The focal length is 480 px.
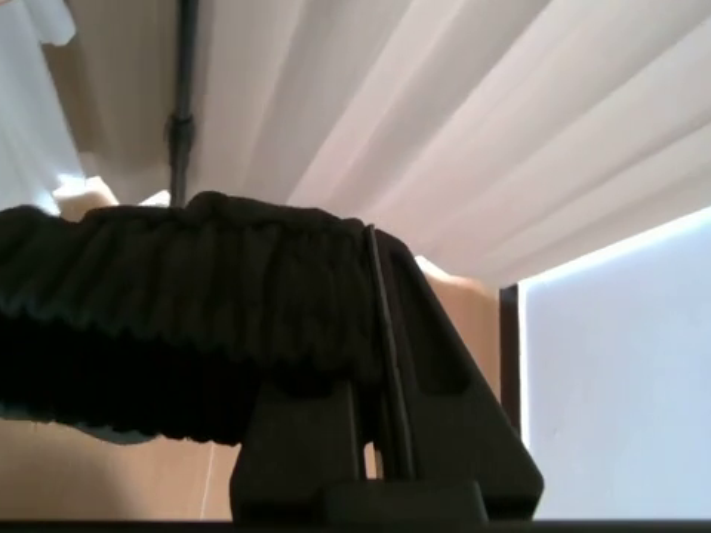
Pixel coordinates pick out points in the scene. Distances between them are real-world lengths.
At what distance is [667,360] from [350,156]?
79.8 centimetres

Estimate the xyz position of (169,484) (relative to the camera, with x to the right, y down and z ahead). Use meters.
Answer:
(-0.448, 0.528, 1.129)

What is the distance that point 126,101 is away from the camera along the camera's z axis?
871 mm

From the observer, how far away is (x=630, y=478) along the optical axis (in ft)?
3.579

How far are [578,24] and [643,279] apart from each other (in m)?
0.721

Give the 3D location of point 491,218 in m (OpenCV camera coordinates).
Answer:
(0.325, -0.116, 1.193)

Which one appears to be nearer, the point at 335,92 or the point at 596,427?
the point at 335,92

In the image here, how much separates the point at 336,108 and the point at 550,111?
0.352m

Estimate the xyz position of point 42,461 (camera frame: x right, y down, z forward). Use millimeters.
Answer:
(-720, 449, 1049)

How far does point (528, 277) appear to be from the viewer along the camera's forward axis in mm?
1517

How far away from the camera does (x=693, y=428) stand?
38.93 inches

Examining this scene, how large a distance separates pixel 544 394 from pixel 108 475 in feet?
3.773

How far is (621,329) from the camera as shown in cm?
119.0

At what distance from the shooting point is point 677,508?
99.5 cm

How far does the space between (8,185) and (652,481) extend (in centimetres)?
135.7

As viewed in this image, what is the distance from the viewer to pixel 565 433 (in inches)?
50.74

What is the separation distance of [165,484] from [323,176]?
0.825m

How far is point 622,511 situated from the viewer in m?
1.101

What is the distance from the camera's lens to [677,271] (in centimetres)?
108.4

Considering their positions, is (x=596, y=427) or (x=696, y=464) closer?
(x=696, y=464)
